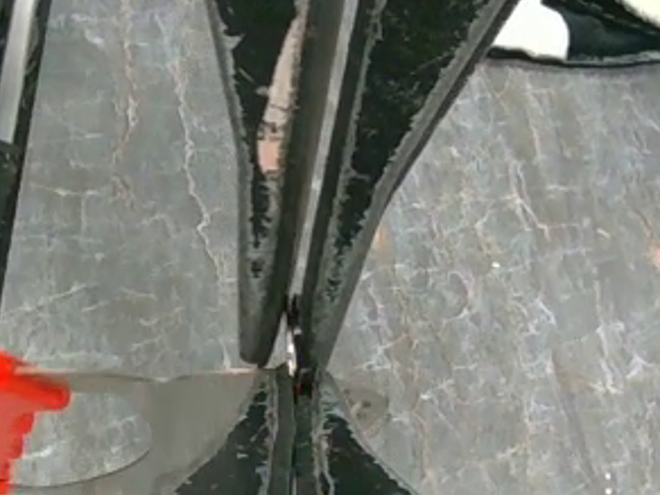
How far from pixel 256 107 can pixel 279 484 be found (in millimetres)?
49

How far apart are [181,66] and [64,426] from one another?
0.578 feet

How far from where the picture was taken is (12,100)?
0.420 metres

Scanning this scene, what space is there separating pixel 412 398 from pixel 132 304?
13.4cm

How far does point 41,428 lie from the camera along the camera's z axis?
1.247 feet

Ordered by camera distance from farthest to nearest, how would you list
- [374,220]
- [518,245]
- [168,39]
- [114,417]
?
[518,245]
[168,39]
[114,417]
[374,220]

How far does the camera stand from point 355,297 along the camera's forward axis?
45.2cm

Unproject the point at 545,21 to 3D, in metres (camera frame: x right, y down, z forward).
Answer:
(0.116, -0.122, 0.535)

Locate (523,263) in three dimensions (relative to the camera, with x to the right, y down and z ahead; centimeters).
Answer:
(9.7, 0.8, 49.4)

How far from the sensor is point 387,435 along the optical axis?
435 millimetres

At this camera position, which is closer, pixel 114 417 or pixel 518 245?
pixel 114 417

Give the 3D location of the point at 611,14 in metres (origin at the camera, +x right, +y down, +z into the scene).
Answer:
(0.155, -0.128, 0.548)

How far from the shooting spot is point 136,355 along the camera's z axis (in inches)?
15.88

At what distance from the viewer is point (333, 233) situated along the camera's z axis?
0.134 m

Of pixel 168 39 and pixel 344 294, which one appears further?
pixel 168 39

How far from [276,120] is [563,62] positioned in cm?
45.0

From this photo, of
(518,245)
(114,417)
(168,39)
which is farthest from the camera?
(518,245)

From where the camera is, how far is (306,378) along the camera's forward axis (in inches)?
5.42

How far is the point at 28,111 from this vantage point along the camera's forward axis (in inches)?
16.66

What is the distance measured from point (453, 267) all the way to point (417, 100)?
36.3 centimetres

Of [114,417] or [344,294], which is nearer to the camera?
[344,294]

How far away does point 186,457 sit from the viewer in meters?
0.397

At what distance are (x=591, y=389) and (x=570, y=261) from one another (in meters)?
0.067
